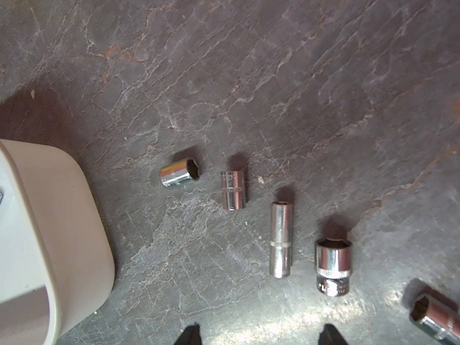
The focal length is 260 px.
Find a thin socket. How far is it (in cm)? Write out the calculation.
Pixel: (280, 243)
Opposite edges: (279, 278), (281, 201)
Size in the image = √((281 − 279)² + (278 − 201)²) = 77 px
Actual size ≈ 4.9 cm
Distance = focal length × actual size ÷ size in the image = 260 × 4.9 ÷ 77 = 16.5 cm
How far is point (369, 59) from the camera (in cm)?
16.0
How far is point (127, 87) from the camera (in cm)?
21.2
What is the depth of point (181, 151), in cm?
20.4
